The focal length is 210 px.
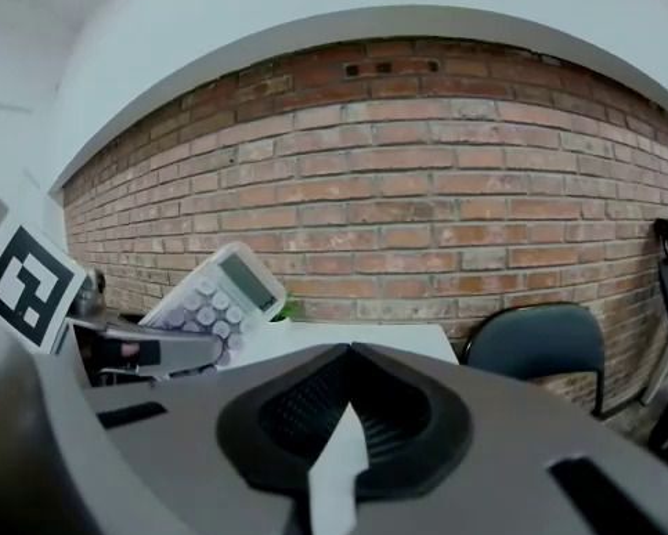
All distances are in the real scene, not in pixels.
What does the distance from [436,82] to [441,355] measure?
58.6 centimetres

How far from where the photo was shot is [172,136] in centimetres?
51.3

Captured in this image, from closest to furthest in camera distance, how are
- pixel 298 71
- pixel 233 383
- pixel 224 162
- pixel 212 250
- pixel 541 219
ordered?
pixel 233 383
pixel 541 219
pixel 298 71
pixel 224 162
pixel 212 250

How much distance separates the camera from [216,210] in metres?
0.53

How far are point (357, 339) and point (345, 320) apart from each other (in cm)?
7.5

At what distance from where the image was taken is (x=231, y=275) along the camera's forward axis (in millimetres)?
191

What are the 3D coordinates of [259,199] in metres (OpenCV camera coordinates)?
(-0.190, -0.166, 0.493)

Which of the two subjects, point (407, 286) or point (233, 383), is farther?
point (407, 286)

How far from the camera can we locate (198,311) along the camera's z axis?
0.555 ft

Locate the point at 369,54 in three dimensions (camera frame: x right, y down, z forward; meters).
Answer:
(0.076, -0.496, 0.338)

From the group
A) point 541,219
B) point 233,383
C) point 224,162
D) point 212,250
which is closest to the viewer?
point 233,383

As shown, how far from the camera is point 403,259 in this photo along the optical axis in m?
0.45

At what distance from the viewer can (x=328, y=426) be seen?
0.10m

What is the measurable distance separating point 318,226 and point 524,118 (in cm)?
56.5

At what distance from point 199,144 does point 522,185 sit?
85.9cm

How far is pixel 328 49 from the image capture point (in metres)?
0.35

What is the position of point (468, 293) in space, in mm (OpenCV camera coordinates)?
(311, 68, 435)

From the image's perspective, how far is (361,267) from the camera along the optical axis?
1.564 ft

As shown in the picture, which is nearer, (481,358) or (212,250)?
(481,358)

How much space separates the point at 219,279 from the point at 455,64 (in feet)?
2.04

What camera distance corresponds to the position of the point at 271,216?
0.50m

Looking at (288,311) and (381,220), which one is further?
(288,311)

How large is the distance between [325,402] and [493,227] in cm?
48.5
